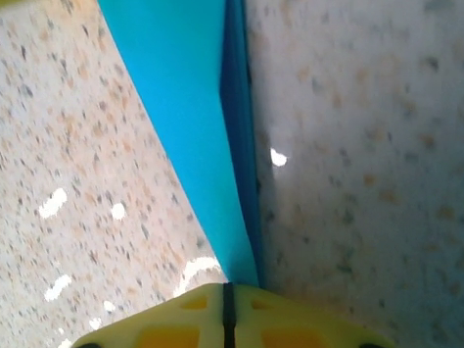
Distance from the claw tips to the blue paper @ (164,2) is estimated at 7.0 cm.
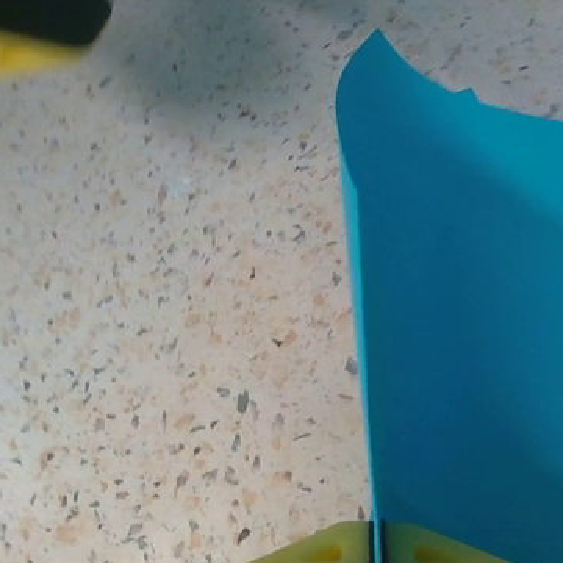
Distance from the claw tips to the blue paper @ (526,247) is estimated at 7.7 cm.
